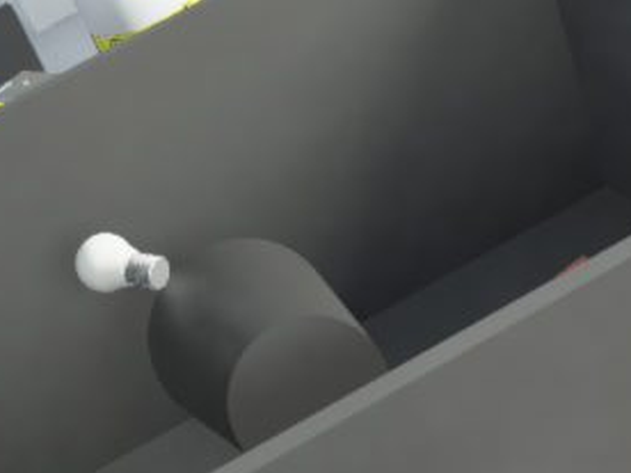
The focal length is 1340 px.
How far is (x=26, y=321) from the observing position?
534 mm

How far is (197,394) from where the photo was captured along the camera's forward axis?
416 mm

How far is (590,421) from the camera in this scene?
31.8 cm

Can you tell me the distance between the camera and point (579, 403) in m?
0.31

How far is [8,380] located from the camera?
54.2cm

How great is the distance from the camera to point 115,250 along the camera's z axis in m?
0.47
